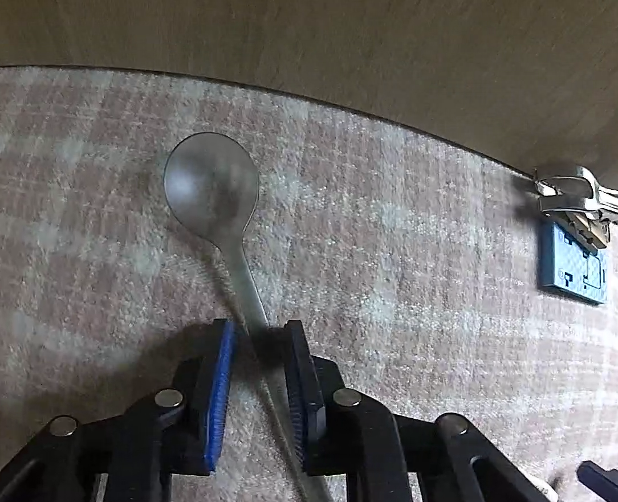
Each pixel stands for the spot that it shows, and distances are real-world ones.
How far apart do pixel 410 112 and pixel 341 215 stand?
0.060 m

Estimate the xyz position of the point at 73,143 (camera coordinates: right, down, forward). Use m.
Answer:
(-0.107, -0.050, 0.130)

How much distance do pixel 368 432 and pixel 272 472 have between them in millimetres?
79

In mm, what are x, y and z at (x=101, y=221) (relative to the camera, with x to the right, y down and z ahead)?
(-86, -12, 128)

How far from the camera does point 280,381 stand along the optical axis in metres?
0.130

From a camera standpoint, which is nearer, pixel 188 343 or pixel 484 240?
pixel 188 343

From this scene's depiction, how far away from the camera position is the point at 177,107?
5.60 inches

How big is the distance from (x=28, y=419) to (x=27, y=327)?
0.143 ft

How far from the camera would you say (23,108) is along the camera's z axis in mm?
126

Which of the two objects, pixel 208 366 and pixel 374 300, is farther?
pixel 374 300

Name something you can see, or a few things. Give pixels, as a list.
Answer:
- metal spoon (216, 200)

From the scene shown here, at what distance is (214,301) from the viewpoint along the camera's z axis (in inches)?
5.20

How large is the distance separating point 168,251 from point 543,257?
19.5cm

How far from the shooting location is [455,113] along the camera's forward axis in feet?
0.471

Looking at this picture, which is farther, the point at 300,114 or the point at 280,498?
the point at 300,114

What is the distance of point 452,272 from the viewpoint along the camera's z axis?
0.156 metres

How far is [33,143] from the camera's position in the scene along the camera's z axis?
12.5 centimetres

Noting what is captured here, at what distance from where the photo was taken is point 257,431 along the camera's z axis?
0.125 meters
